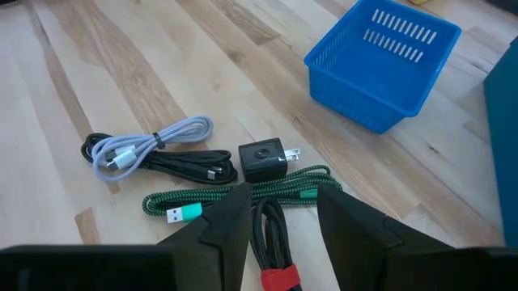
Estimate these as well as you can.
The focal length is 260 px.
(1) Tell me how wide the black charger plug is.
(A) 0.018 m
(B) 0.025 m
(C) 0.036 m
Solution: C
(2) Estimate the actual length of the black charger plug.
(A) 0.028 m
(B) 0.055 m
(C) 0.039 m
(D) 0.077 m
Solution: B
